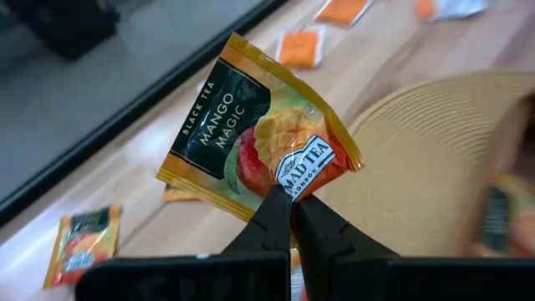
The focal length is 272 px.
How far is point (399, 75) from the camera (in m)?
0.326
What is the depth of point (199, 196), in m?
0.112
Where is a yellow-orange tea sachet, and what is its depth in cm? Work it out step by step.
Position in the image: (255, 134)
Endpoints: (190, 109), (325, 183)
Apparent size = sqrt((325 - 190)^2 + (183 - 109)^2) = 154 px
True size: about 6.0 cm
Distance = focal length * true size / apparent size = 272 * 6.0 / 154 = 10.6 cm
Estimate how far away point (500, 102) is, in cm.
27.7
